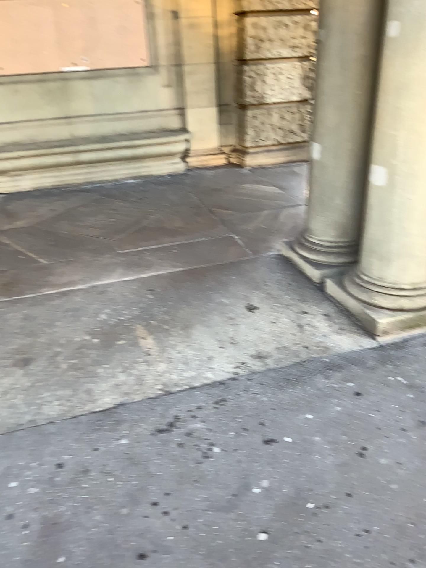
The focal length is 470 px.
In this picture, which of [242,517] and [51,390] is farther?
[51,390]

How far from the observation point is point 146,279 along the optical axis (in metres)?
3.38

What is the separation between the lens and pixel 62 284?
3.37 m

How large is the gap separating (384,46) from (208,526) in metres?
2.27

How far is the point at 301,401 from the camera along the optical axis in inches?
86.6

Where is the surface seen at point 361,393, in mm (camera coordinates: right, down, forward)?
(710, 546, 2234)

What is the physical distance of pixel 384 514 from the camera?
5.47ft

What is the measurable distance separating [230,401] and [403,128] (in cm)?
153

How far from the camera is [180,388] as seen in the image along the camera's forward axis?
7.59ft

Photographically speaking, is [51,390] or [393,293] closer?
[51,390]

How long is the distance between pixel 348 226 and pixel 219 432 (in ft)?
5.64

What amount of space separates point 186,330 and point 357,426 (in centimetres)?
111

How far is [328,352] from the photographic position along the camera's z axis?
2.52 m

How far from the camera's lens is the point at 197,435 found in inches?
80.3

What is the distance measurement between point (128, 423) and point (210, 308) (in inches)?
41.5

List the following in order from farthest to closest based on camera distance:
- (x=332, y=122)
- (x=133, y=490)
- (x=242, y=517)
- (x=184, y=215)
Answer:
(x=184, y=215), (x=332, y=122), (x=133, y=490), (x=242, y=517)

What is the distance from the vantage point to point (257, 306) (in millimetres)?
2977

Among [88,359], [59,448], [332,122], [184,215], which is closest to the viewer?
[59,448]

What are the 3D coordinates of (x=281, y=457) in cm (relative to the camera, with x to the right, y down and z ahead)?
(28, 73, 192)

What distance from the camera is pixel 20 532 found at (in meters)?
1.66

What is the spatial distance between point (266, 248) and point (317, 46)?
4.93ft

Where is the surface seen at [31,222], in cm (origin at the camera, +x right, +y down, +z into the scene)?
(-178, -55, 463)

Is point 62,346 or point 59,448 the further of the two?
point 62,346
